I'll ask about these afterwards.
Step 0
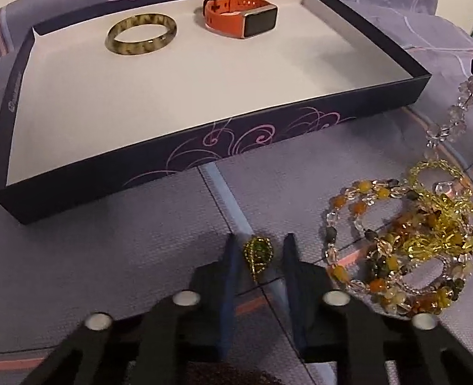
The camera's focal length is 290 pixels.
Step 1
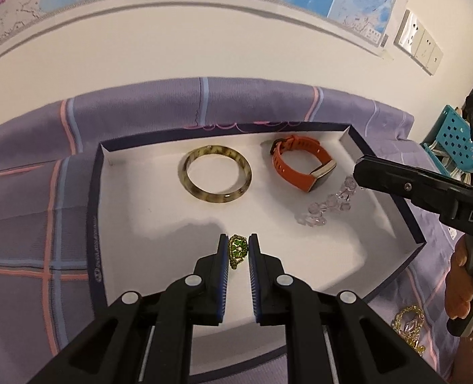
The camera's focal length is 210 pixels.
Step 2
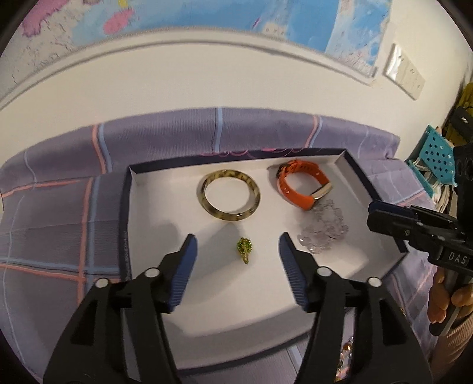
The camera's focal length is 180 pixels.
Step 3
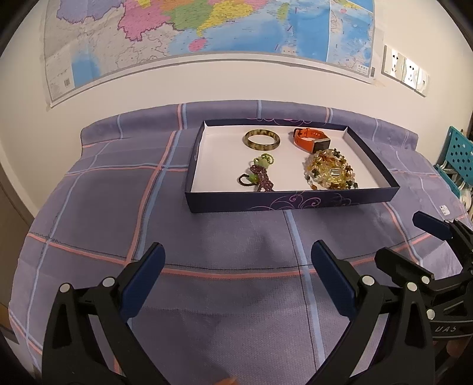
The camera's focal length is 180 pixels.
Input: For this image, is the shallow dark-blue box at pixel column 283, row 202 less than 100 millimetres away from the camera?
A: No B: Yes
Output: A: No
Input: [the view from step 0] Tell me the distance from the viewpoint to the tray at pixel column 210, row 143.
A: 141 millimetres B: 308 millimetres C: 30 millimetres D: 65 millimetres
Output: A: 141 millimetres
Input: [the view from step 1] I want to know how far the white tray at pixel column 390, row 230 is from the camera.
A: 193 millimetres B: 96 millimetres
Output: A: 193 millimetres
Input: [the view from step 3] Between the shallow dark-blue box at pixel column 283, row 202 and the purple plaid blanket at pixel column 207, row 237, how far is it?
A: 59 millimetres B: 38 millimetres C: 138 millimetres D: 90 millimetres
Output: D: 90 millimetres
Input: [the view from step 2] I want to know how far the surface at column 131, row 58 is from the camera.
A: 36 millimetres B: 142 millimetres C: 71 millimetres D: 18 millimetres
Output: B: 142 millimetres
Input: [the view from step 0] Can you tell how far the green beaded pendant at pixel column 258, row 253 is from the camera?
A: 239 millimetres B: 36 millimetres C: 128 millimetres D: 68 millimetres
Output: C: 128 millimetres
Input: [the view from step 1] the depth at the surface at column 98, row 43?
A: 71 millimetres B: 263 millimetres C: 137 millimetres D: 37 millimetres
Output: C: 137 millimetres
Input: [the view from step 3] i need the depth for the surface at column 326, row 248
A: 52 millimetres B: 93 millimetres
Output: B: 93 millimetres
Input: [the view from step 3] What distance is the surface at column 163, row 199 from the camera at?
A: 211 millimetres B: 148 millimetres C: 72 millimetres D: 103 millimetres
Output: A: 211 millimetres
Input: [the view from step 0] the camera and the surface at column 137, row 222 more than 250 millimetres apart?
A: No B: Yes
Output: A: No
